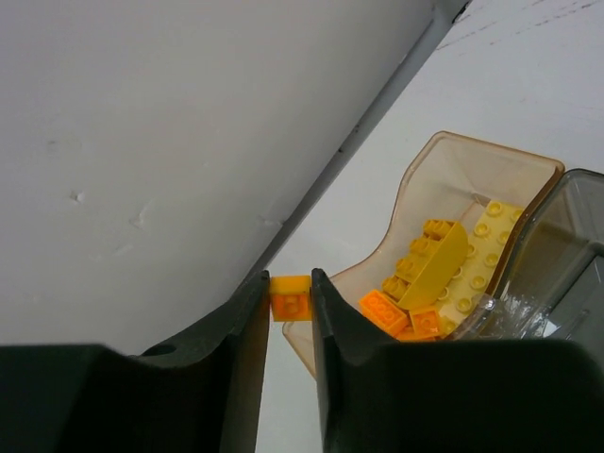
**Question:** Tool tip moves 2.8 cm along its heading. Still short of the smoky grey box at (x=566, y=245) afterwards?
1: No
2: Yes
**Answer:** 2: Yes

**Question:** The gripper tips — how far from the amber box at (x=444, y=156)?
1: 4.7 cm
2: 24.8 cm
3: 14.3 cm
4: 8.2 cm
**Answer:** 3: 14.3 cm

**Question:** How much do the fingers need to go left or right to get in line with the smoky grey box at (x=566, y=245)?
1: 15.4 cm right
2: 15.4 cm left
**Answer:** 1: 15.4 cm right

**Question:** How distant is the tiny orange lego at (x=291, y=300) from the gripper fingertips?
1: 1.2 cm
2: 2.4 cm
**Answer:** 1: 1.2 cm

